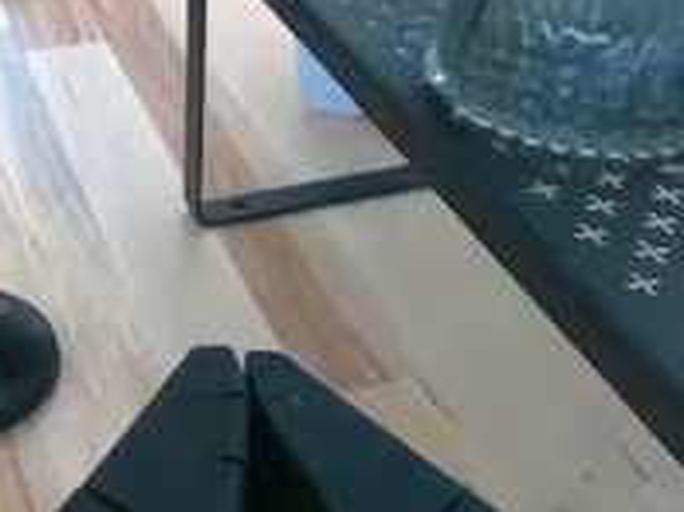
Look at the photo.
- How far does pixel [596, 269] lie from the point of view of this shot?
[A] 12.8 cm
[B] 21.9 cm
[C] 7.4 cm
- [B] 21.9 cm
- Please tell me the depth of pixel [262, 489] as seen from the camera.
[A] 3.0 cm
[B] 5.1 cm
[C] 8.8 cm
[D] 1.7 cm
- [C] 8.8 cm
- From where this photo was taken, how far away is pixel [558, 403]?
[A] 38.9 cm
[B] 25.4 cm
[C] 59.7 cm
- [A] 38.9 cm
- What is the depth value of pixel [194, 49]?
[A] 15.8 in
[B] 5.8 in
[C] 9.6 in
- [A] 15.8 in
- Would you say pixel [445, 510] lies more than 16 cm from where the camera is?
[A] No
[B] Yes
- [A] No
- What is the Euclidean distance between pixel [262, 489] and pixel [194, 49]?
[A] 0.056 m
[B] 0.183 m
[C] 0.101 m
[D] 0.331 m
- [D] 0.331 m
